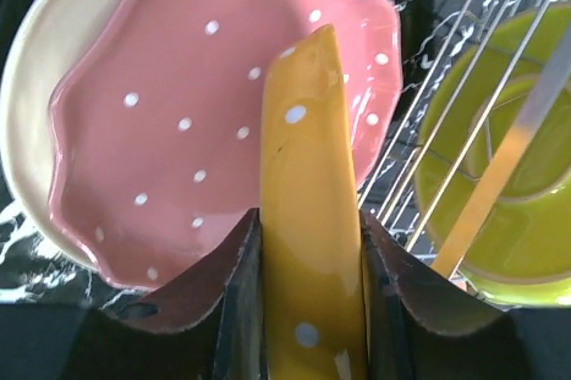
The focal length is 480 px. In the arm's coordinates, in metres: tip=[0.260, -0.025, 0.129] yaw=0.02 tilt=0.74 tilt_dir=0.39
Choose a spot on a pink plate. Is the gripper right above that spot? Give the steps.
Pink plate: pixel (157, 110)
Where the gripper would land: (174, 94)
Offset right in the picture: about -0.009 m
Offset up in the picture: about -0.005 m
Picture right, in the arm's axes = (cos(yaw), sin(yaw)) = (cos(0.02), sin(0.02)) = (1.000, 0.020)
Picture up, in the arm's axes = (-sin(yaw), cos(yaw)) = (-0.020, 1.000)
Move = offset right * picture right + offset up * picture up = -0.009 * (1.000, 0.020) + (-0.005) * (-0.020, 1.000) = (-0.009, -0.005) m
Goal = tip + move = (0.260, -0.025) + (-0.009, -0.005) = (0.251, -0.030) m
Length of the move = sqrt((-0.009)^2 + (-0.005)^2) = 0.010 m
Lined up (within 0.02 m)? 0.010 < 0.02, so yes
